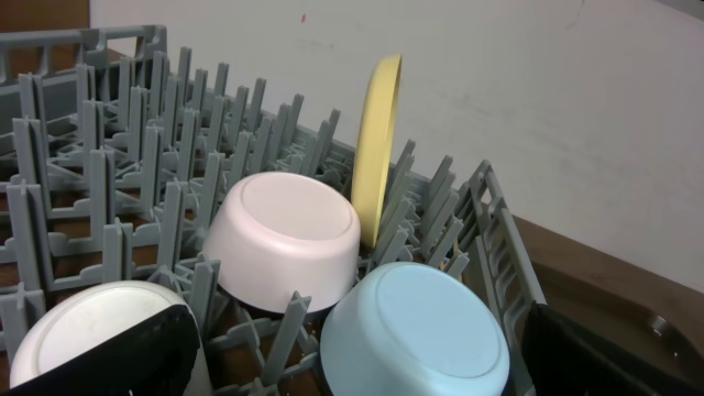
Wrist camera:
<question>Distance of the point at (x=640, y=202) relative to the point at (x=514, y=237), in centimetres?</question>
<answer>41.1 centimetres</answer>
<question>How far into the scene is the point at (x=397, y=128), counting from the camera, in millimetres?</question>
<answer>592 millimetres</answer>
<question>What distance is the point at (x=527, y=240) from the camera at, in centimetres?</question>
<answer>56.3 centimetres</answer>
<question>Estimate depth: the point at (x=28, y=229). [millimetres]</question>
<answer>197 millimetres</answer>
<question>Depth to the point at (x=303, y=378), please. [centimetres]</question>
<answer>24.5 centimetres</answer>
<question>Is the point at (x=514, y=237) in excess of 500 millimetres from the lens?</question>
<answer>no</answer>
